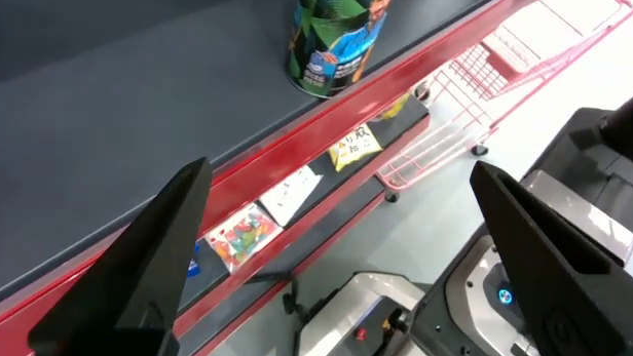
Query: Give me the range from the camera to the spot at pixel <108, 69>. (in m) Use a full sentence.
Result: In this image, the depth of the spot at pixel <108, 69> is roughly 0.260 metres.
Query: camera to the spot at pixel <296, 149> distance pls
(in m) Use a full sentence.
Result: The spot at pixel <296, 149> is at a depth of 0.278 metres.
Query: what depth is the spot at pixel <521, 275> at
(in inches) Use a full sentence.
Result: Along the camera's viewing axis, the spot at pixel <521, 275> is 3.8 inches out.
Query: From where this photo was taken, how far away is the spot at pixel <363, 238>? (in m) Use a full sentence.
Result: In this image, the depth of the spot at pixel <363, 238> is roughly 1.305 metres.
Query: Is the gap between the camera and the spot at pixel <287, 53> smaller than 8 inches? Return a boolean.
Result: False
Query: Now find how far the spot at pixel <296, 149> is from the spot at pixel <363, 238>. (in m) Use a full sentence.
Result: The estimated distance from the spot at pixel <296, 149> to the spot at pixel <363, 238> is 1.077 metres.
